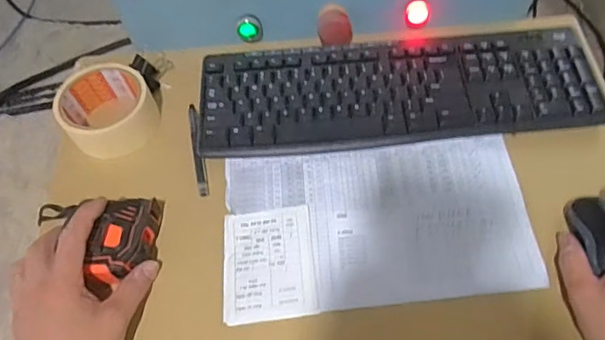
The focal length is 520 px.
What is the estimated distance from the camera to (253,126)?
0.547 meters

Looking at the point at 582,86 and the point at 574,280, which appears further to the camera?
the point at 582,86

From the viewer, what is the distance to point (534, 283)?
450 mm

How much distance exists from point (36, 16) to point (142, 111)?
205.5 cm

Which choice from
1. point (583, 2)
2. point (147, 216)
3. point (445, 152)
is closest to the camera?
point (147, 216)

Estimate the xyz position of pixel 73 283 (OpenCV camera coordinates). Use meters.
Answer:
(-0.185, 0.093, 0.432)

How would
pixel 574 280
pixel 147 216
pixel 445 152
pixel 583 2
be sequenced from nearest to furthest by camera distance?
pixel 574 280, pixel 147 216, pixel 445 152, pixel 583 2

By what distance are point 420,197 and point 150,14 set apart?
1.198 ft

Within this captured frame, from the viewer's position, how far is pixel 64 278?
16.99 inches

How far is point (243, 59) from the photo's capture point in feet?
1.948

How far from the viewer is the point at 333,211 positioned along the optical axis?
1.673ft

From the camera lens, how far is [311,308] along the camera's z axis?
0.458 m

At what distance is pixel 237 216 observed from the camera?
1.665 ft

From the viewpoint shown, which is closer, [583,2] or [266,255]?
[266,255]

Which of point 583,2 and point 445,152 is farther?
point 583,2

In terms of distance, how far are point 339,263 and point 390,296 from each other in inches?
2.19

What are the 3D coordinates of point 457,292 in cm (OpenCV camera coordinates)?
(14.1, 11.2, 46.0)

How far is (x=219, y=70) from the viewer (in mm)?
587

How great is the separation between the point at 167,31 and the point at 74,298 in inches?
13.14

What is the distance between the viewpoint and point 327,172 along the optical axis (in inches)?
21.03

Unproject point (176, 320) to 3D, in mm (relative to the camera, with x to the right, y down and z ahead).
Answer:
(-195, 235, 817)

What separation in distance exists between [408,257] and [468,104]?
17.8 cm

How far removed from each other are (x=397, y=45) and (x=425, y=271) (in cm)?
26.4
